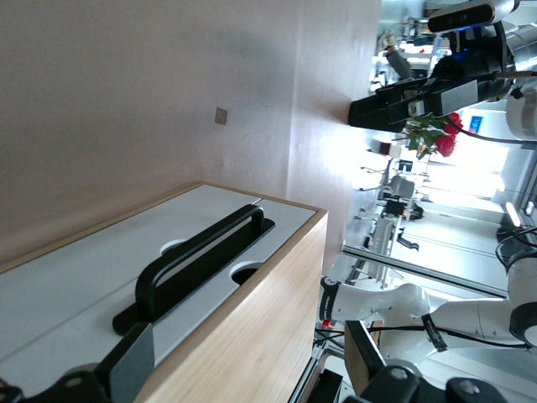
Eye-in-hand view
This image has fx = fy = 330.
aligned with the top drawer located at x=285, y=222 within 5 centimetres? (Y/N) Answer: Y
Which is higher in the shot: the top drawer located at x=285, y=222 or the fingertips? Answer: the top drawer located at x=285, y=222
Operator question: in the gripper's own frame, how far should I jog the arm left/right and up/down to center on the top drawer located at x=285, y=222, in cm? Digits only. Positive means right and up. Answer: (2.7, 2.3)
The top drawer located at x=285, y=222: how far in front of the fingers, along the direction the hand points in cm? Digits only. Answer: 22.2
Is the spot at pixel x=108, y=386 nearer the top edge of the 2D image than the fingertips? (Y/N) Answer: N
